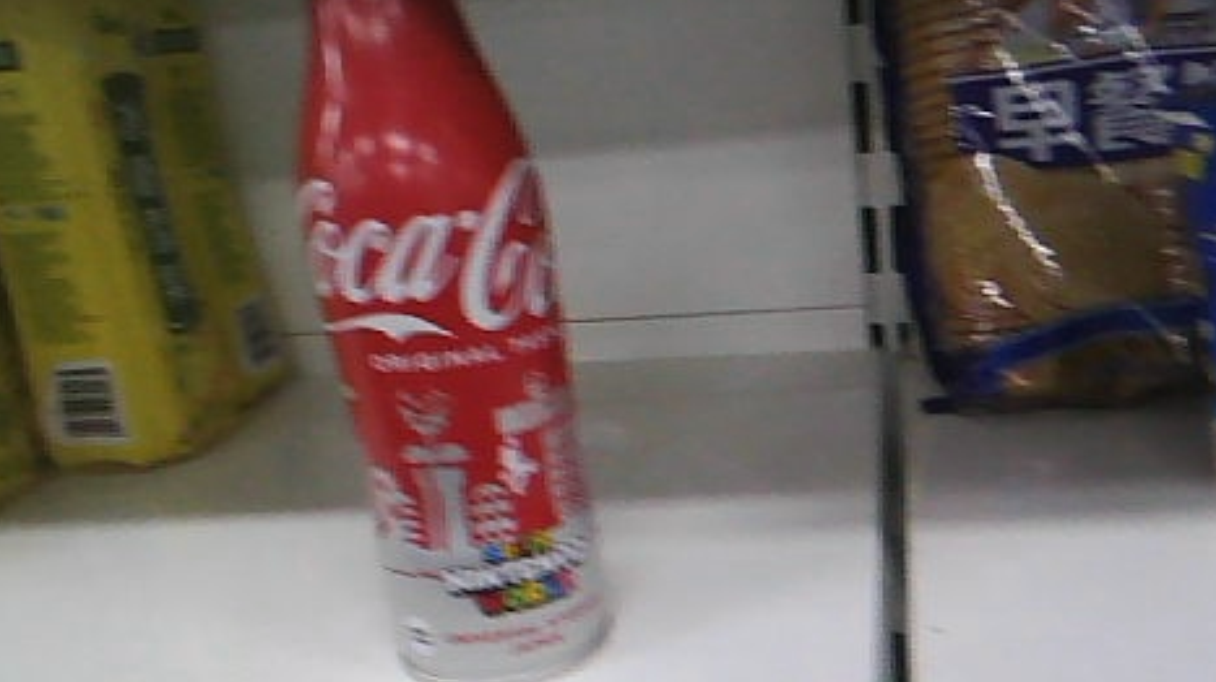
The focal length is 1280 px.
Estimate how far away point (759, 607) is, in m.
0.326
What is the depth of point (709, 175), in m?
0.541
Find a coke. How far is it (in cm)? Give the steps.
Location: (425, 219)
Opposite edges: (323, 308), (553, 259)
Size in the image = sqrt((553 - 323)^2 + (308 - 259)^2) = 235 px
Physical size ≈ 5.0 cm
Distance from the camera = focal length * physical size / size in the image = 1280 * 5.0 / 235 = 27.2 cm
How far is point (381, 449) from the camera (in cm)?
28.2
